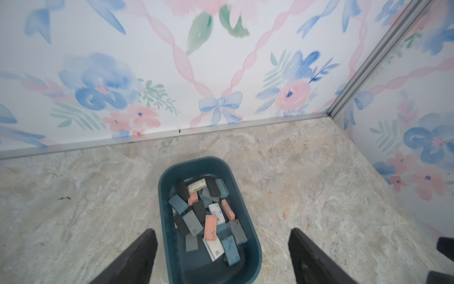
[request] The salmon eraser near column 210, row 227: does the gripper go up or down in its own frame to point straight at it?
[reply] down
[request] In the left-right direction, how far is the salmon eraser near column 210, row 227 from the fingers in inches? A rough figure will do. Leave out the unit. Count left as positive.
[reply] 1
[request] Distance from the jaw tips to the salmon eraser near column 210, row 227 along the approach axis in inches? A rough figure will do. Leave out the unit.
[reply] 6
